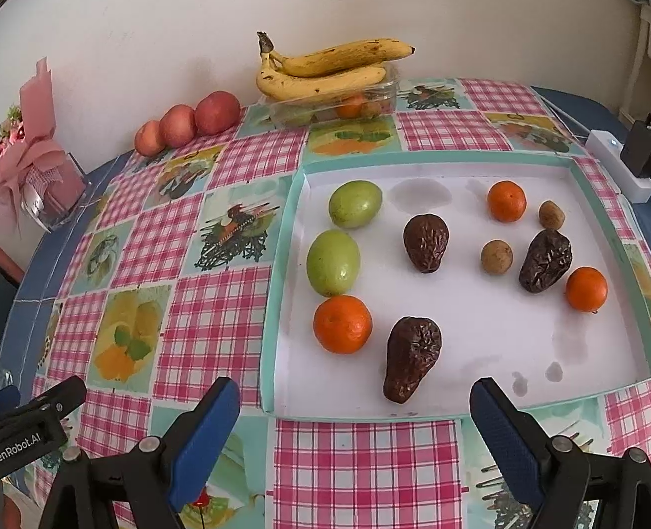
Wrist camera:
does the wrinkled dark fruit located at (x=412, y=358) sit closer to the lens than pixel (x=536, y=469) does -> No.
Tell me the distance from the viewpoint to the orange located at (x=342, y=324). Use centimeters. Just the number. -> 18
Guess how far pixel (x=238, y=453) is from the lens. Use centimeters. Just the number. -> 18
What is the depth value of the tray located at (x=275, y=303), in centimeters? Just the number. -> 21
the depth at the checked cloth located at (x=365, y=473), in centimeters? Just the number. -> 15
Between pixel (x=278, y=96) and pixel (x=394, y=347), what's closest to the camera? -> pixel (x=394, y=347)
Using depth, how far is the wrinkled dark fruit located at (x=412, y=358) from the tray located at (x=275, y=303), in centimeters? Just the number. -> 10
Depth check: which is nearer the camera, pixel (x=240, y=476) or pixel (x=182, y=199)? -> pixel (x=240, y=476)
